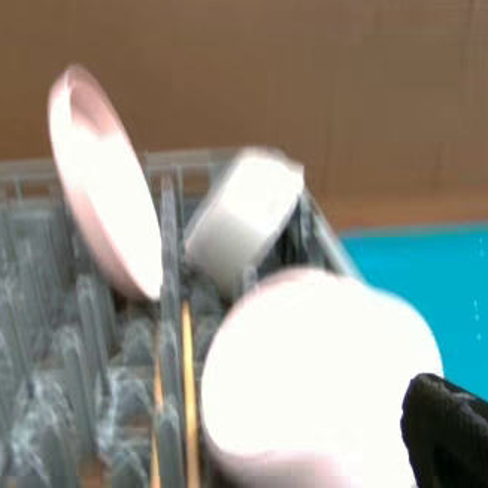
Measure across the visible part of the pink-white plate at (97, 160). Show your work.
Actual size ≈ 17.4 cm
Edge pixels: (61, 76), (149, 298)
Apparent size = √((149 − 61)² + (298 − 76)²) = 239 px
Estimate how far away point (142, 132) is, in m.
0.59
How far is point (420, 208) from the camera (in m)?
0.57
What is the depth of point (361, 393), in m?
0.18
